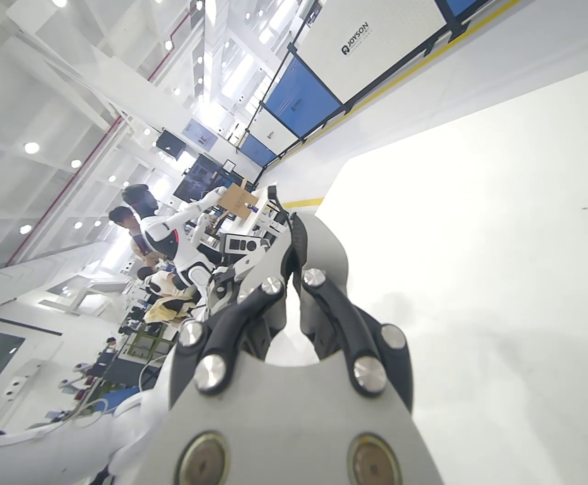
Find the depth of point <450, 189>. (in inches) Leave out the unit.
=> 14.2
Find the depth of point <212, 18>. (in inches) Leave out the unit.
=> 195.0
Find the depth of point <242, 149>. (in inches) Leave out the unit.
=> 195.7
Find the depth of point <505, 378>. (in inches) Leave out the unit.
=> 8.1
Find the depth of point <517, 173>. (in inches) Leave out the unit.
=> 11.4
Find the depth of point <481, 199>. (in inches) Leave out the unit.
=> 12.2
